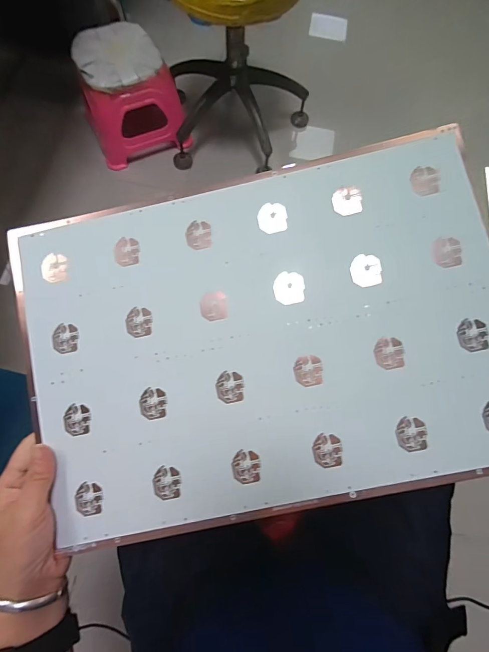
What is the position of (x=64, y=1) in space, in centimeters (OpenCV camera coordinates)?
(-51.4, -92.9, 101.0)

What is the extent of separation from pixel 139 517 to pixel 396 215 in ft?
1.129

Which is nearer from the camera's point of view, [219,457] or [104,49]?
[219,457]

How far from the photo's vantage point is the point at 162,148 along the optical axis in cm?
106.2

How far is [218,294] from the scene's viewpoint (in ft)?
1.045

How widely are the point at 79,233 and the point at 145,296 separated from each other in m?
0.091

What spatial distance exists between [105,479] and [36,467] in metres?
0.057

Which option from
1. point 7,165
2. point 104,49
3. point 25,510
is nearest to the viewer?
point 25,510

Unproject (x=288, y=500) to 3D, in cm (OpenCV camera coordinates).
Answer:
(3.6, 14.3, 29.0)

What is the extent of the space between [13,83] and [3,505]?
126.2 cm

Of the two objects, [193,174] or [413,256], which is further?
[193,174]

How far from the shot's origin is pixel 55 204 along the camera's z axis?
3.370 feet

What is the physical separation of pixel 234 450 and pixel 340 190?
0.819ft

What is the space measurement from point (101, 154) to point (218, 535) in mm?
1096

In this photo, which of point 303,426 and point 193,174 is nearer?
point 303,426

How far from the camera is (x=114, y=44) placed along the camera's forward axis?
0.909 metres

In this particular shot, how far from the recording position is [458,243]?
0.987 feet

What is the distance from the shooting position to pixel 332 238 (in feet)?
1.035

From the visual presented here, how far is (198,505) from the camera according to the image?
29.8cm

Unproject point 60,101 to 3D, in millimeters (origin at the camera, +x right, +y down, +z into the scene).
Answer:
(-565, -692, 1086)

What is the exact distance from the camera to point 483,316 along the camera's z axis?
0.961ft

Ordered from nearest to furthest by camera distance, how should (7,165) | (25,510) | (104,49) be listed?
(25,510) → (104,49) → (7,165)

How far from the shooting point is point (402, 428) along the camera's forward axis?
11.41 inches
